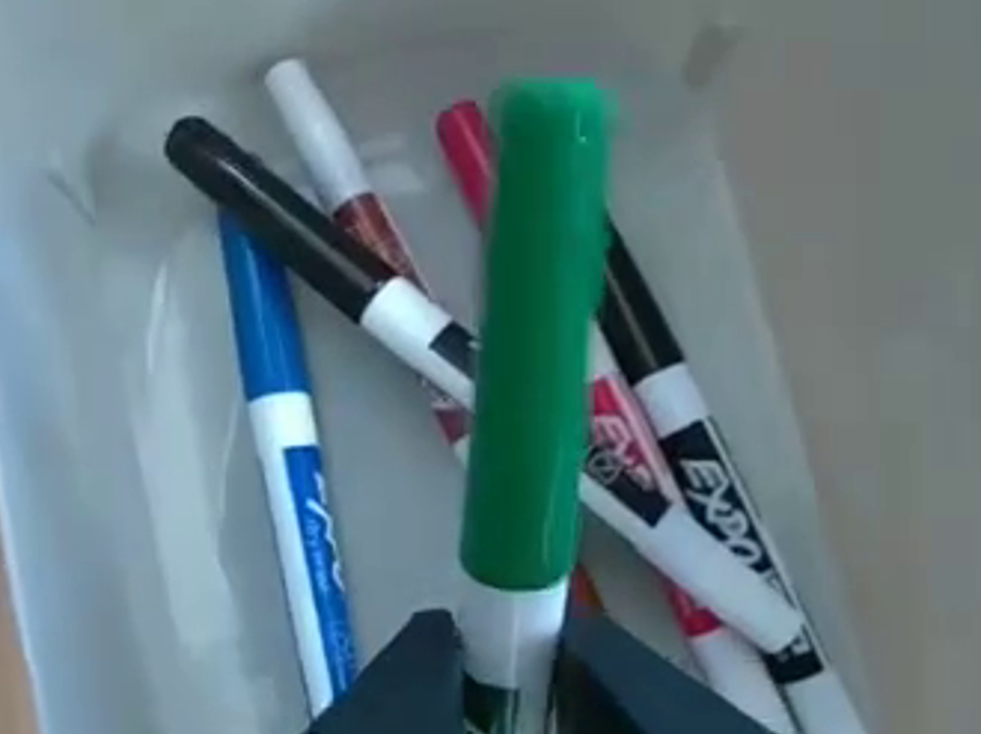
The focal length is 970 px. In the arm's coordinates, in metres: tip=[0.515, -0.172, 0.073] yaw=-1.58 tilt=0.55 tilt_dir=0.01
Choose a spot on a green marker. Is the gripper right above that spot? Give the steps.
Green marker: pixel (554, 111)
Where the gripper would land: (515, 646)
Error right in the picture ≈ 0.002 m
Error up in the picture ≈ 0.045 m
Picture right, in the arm's axes = (cos(yaw), sin(yaw)) = (cos(-1.58), sin(-1.58)) = (-0.009, -1.000)
Picture up, in the arm's axes = (-sin(yaw), cos(yaw)) = (1.000, -0.009)
Move = error right × picture right + error up × picture up = 0.002 × (-0.009, -1.000) + 0.045 × (1.000, -0.009) = (0.045, -0.002) m
Target = tip + move = (0.515, -0.172) + (0.045, -0.002) = (0.560, -0.174) m
Length of the move = √(0.045² + (-0.002)²) = 0.045 m
Lined up (within 0.02 m)? 0.045 ≥ 0.02, so no
